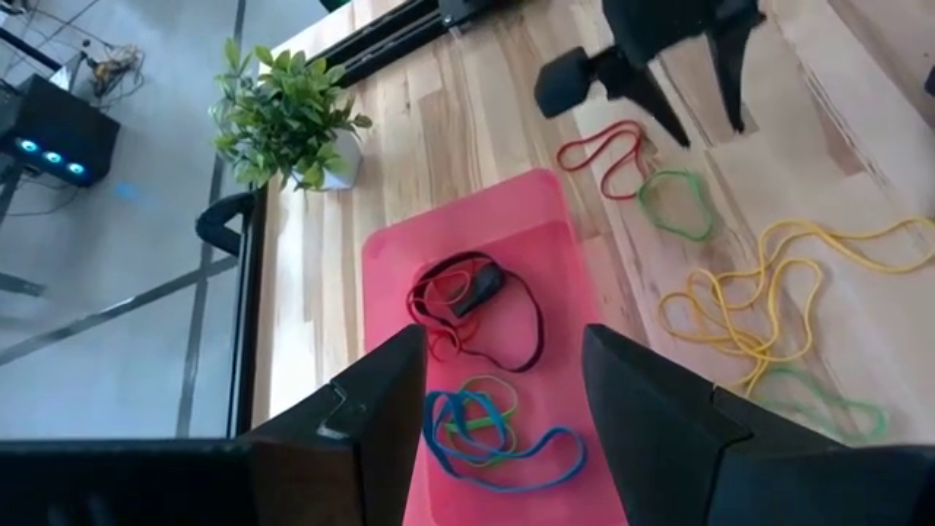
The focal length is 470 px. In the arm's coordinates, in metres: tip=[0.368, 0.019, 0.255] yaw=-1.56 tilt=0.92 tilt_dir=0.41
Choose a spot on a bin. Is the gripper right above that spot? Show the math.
Bin: at (395, 256)
Where the gripper would land: (667, 452)
Gap right in the image ≈ -0.208 m
Gap up in the image ≈ 0.183 m
Image right, in the arm's axes = (cos(yaw), sin(yaw)) = (cos(-1.56), sin(-1.56)) = (0.011, -1.000)
Image up, in the arm's axes = (-sin(yaw), cos(yaw)) = (1.000, 0.011)
Move = gap right × image right + gap up × image up = -0.208 × (0.011, -1.000) + 0.183 × (1.000, 0.011) = (0.181, 0.210) m
New position = tip + move = (0.368, 0.019) + (0.181, 0.210) = (0.549, 0.229) m
Distance to move = √(0.181² + 0.210²) = 0.277 m
Lined up (within 0.02 m)? 0.277 ≥ 0.02, so no
